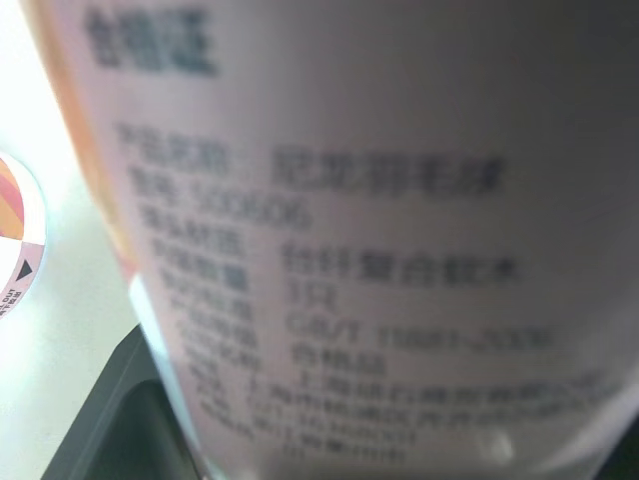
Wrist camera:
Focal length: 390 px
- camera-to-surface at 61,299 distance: 0.188 m
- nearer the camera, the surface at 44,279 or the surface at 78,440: The surface at 78,440
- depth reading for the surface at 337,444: 0.064 m
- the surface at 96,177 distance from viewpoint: 0.062 m
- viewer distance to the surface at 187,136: 0.046 m
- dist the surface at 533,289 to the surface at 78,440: 0.069 m
